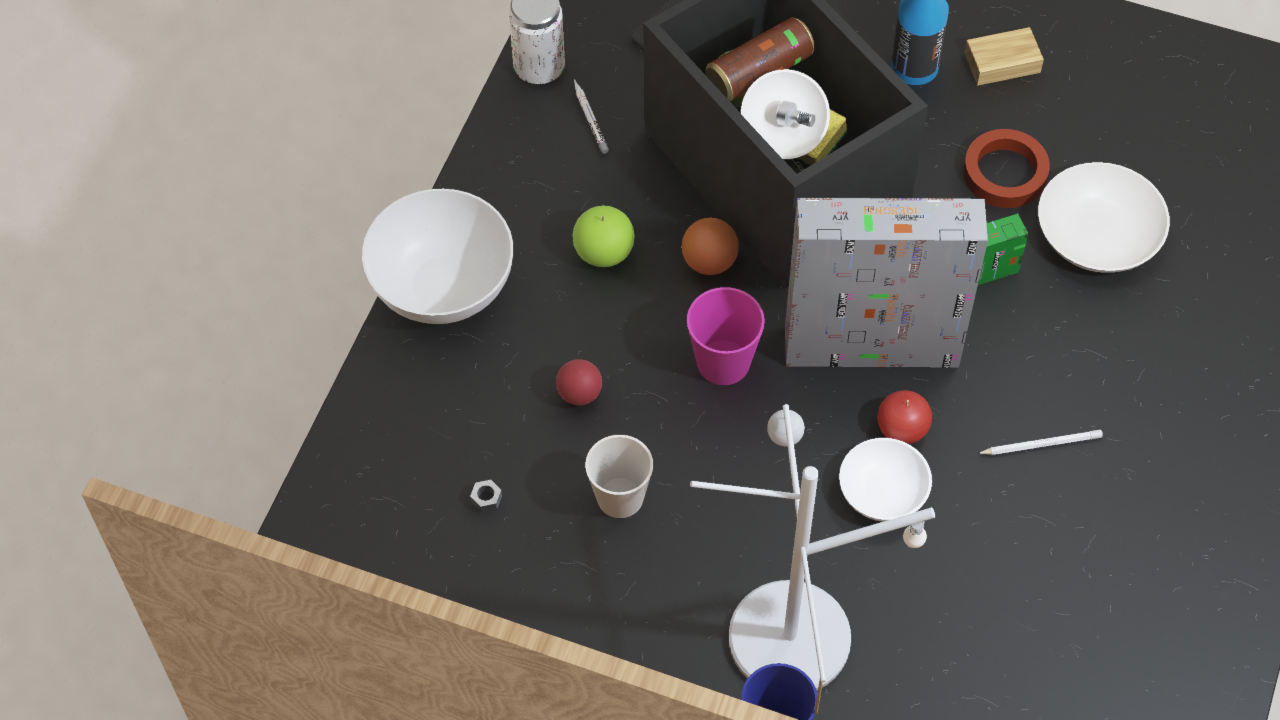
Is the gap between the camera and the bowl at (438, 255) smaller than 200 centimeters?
no
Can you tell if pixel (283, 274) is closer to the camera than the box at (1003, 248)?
no
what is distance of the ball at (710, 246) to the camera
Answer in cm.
Somewhere near 279 centimeters.
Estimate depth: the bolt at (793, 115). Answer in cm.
About 275 centimeters.
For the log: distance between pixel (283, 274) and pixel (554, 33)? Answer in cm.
I'd say 97 centimeters.
